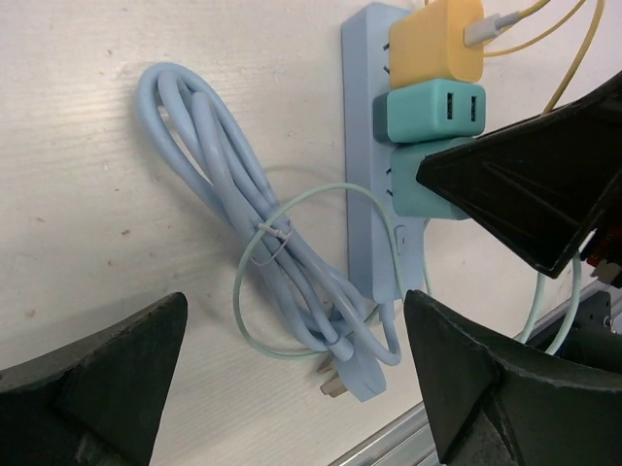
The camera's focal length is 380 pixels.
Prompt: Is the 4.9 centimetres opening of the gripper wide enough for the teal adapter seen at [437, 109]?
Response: Yes

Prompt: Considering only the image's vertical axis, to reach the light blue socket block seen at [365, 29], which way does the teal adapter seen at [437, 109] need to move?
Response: up

